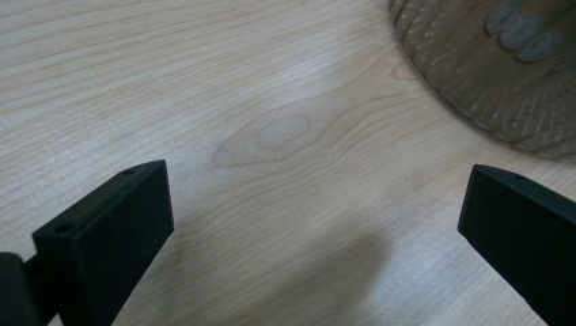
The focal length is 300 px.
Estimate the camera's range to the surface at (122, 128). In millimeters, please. The depth is 114 mm.
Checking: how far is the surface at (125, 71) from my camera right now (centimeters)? I'd say 12.3 cm.
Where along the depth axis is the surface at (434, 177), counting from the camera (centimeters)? Somewhere near 12.8 cm.
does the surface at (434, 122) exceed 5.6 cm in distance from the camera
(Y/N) Y
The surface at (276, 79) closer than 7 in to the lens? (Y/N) Y
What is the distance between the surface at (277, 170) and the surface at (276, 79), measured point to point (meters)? It's about 0.044 m.
